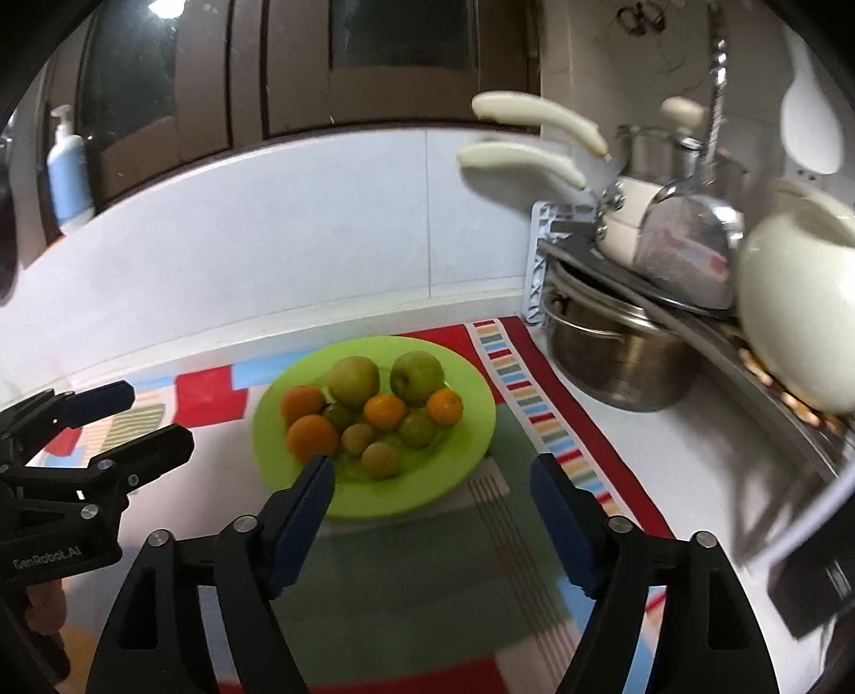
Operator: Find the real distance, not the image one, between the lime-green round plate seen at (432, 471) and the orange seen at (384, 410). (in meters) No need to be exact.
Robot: 0.06 meters
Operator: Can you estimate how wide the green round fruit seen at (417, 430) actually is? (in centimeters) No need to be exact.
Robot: 3 centimeters
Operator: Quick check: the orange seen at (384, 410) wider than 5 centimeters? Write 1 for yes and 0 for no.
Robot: 0
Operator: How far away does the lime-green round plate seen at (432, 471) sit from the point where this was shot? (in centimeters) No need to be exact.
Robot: 24 centimeters
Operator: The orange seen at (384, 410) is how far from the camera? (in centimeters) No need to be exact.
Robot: 26 centimeters
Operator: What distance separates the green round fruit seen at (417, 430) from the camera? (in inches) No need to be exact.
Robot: 10 inches
